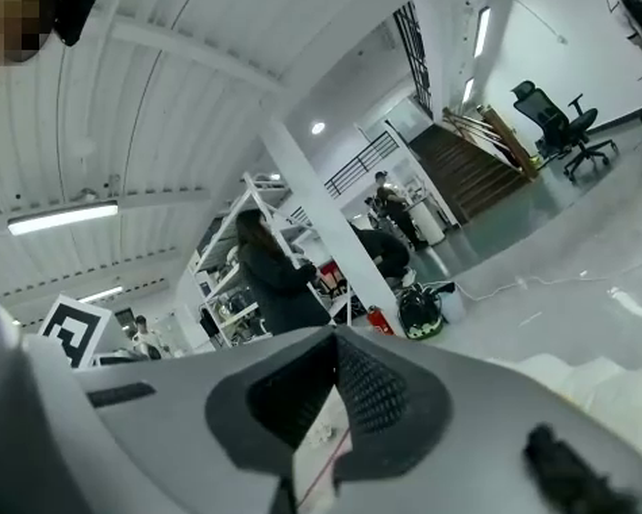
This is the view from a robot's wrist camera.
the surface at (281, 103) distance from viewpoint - 1.99 m
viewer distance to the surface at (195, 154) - 2.31 m
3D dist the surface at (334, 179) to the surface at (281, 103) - 6.78 m
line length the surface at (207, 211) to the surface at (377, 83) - 7.80 m
